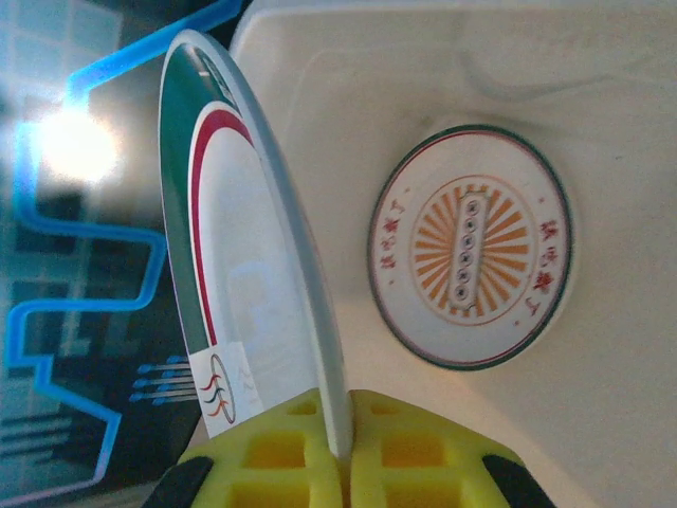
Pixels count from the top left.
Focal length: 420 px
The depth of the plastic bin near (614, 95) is 249 mm.
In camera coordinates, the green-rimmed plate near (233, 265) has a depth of 170 mm.
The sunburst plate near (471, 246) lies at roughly 309 mm from the camera.
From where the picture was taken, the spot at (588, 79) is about 261 mm away.
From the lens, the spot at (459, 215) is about 320 mm away.
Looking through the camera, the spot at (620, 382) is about 236 mm away.
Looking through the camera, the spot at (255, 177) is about 128 mm away.
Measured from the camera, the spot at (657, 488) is 220 mm away.
